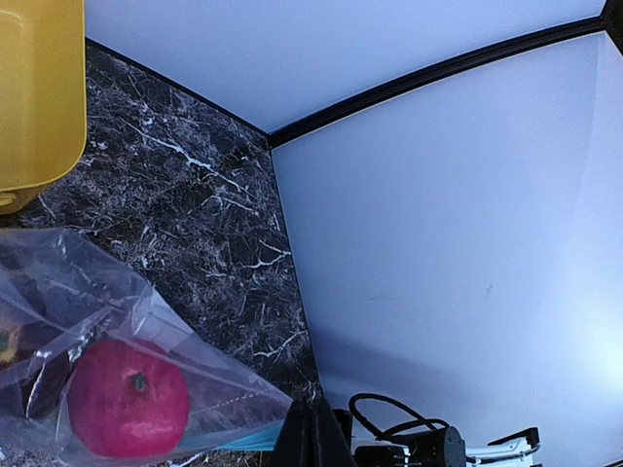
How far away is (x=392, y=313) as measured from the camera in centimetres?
70.4

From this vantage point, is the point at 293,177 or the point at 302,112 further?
the point at 293,177

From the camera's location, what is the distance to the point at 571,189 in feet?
1.766

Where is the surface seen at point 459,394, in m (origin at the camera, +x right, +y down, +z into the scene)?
(0.337, 0.343, 0.608)

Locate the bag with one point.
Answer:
(147, 326)

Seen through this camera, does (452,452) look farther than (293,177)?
No

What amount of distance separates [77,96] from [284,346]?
53.5 centimetres

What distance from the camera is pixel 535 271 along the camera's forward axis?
22.26 inches

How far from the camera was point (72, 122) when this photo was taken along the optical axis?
0.783 ft

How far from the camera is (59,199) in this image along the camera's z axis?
30.5cm

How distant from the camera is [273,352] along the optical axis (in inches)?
22.66

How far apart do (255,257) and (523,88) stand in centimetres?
70.5

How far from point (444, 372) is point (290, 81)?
0.703 meters

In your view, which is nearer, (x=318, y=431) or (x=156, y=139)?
(x=318, y=431)

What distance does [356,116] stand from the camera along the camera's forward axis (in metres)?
0.793

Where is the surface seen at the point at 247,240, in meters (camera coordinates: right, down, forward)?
(-0.103, 0.011, 0.613)

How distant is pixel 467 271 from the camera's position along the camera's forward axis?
2.088ft

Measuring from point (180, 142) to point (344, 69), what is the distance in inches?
14.98
